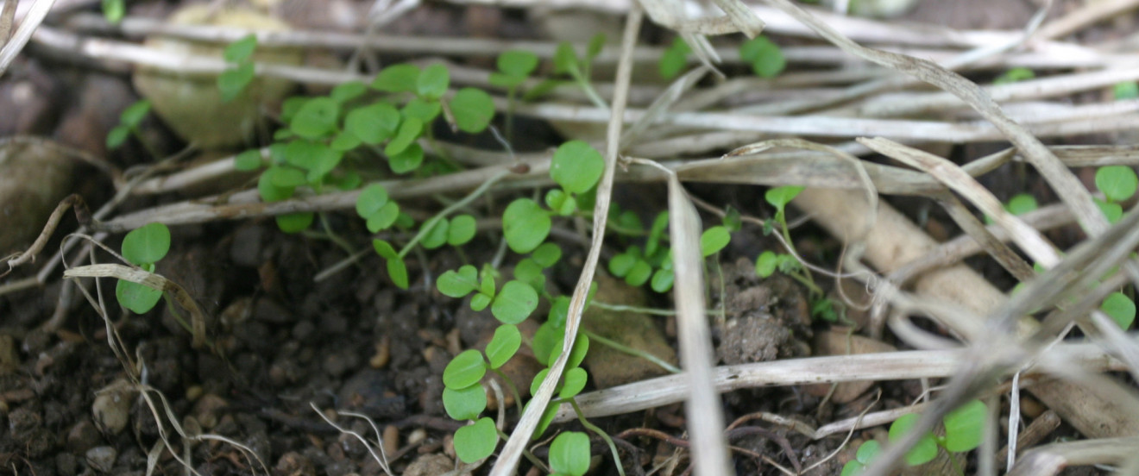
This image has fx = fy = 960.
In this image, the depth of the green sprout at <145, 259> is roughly 13.3 cm.
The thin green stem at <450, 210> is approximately 0.1 cm in width.
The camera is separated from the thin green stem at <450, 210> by 15.0 cm.
